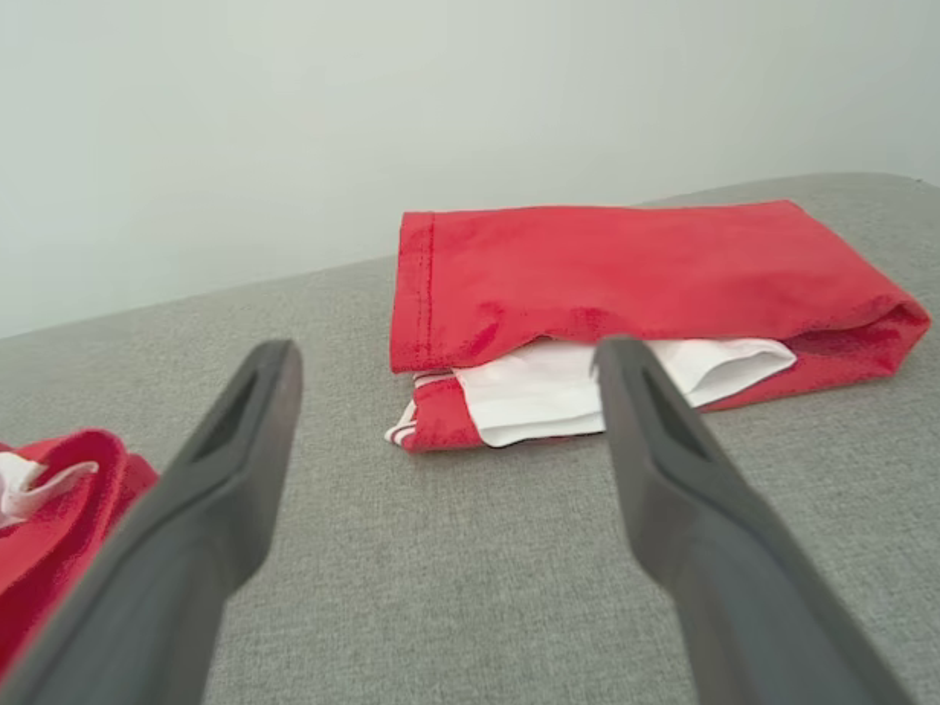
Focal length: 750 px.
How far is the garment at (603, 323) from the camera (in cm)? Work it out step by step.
Physical span ~ 19.9 cm
Endpoints: (391, 332), (923, 310)
Apparent span = sqrt((923 - 391)**2 + (332 - 310)**2) = 532 px
Distance from the camera = focal length * physical span / apparent span = 750 * 19.9 / 532 = 28.1 cm
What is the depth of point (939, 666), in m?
0.19
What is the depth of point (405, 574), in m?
0.24
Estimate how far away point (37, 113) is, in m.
0.55
